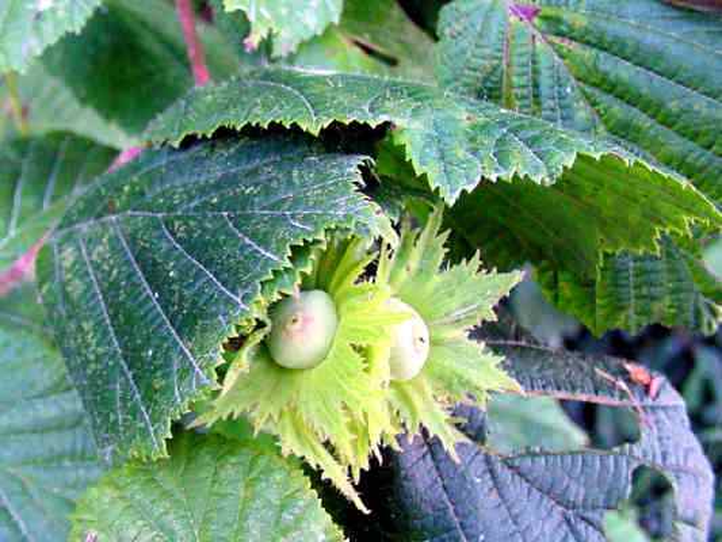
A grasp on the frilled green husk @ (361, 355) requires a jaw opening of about 6.4 centimeters.
